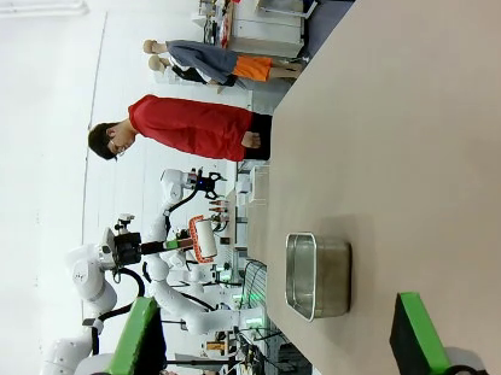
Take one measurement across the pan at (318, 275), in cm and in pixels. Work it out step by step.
Real size: about 11.4 cm
Edges: (318, 235), (318, 318)
Size in the image = 318 - 235 = 83 px
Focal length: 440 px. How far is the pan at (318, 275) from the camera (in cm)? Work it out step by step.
Depth = focal length * real size / size in the image = 440 * 11.4 / 83 = 60.4 cm
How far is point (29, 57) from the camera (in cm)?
426.8
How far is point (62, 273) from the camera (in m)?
4.14
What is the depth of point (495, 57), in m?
0.31
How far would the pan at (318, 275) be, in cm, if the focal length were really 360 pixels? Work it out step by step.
Depth = focal length * real size / size in the image = 360 * 11.4 / 83 = 49.4 cm
